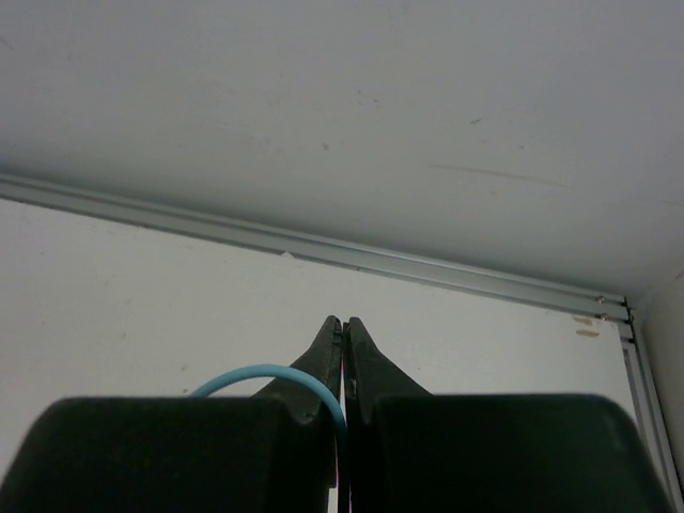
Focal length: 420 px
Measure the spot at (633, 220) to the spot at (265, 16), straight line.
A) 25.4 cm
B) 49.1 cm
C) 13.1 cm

B

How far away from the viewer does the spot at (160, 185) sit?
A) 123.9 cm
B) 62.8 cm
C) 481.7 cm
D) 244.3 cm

B

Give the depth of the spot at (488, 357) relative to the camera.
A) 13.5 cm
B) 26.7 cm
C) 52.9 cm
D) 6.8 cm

C

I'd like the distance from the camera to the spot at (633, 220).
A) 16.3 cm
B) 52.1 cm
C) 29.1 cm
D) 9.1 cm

B

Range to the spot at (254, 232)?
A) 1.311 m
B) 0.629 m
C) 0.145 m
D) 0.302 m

B

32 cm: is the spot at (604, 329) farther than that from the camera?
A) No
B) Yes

B

